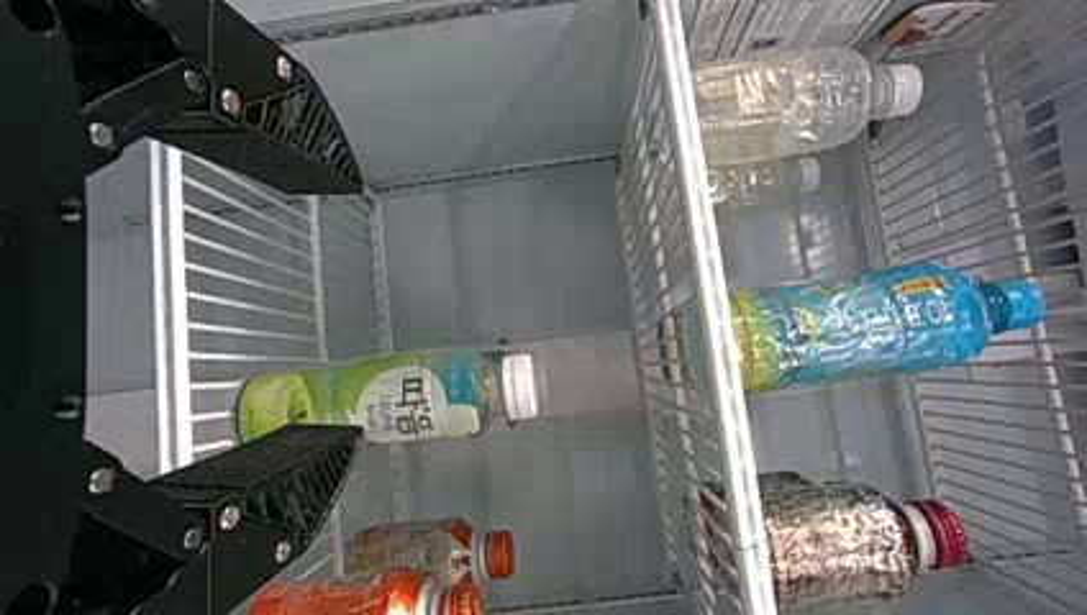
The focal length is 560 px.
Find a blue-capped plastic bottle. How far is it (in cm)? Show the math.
Position in the image: (901, 321)
Edge pixels: (882, 269), (898, 373)
Apparent span = √((898 - 882)² + (373 - 269)²) = 105 px
Physical span ≈ 6.2 cm
Depth = focal length × physical span / apparent span = 560 × 6.2 / 105 = 33.1 cm
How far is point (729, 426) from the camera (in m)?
0.264
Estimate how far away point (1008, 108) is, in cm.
44.6
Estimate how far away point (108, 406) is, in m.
0.612
